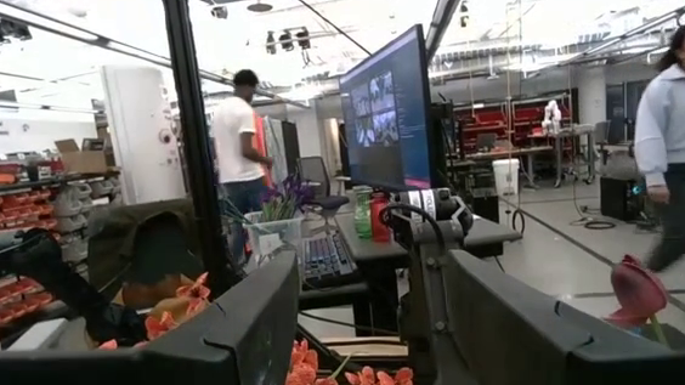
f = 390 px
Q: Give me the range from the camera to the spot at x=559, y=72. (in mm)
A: Estimated at 5169 mm.
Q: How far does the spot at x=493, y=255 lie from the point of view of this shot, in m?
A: I'd estimate 1.088 m.
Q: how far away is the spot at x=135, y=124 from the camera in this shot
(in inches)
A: The spot at x=135, y=124 sits about 143.9 in away.
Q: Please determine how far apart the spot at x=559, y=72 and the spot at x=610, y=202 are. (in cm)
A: Approximately 179.3 cm.
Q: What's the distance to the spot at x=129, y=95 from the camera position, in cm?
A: It's roughly 361.3 cm from the lens.
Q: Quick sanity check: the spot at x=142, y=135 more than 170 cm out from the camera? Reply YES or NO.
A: YES.
